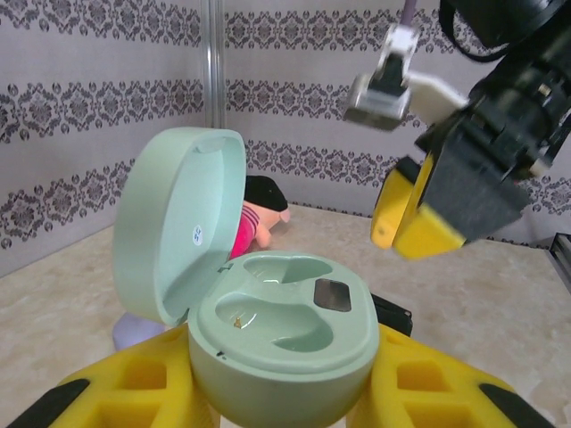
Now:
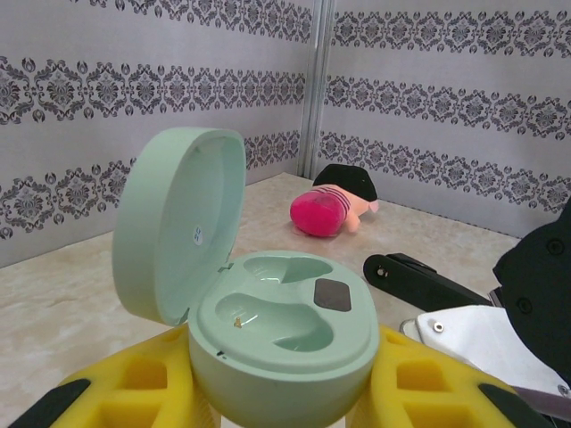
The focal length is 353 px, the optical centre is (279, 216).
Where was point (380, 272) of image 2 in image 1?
hidden
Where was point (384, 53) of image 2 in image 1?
[280, 54]
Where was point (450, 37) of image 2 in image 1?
[340, 35]
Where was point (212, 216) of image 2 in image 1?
moved
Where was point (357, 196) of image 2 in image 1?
[266, 208]
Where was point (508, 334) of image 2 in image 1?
hidden
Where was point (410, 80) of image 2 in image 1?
[309, 80]
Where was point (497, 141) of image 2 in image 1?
[396, 135]
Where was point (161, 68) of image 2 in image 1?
[12, 87]
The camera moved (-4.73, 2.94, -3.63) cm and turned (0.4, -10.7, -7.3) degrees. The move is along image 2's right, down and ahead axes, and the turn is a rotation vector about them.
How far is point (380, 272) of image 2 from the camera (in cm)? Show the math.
In image 1: hidden, so can't triangulate
Estimated depth ≈ 44.6 cm
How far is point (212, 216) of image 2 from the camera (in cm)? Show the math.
In image 1: it moved, so can't triangulate
Estimated depth ≈ 10.1 cm
